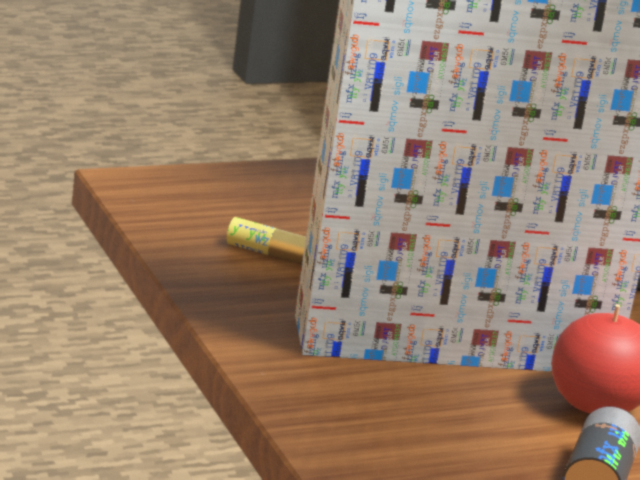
the battery at (x=604, y=446) z-depth: 1.09 meters
d(the surface at (x=77, y=90), the battery at (x=604, y=446)): 2.81 meters
the surface at (x=297, y=227) distance from lens: 1.37 meters
the surface at (x=77, y=90) depth estimate: 3.81 meters
sensor-to-surface at (x=615, y=478) distance: 1.08 meters
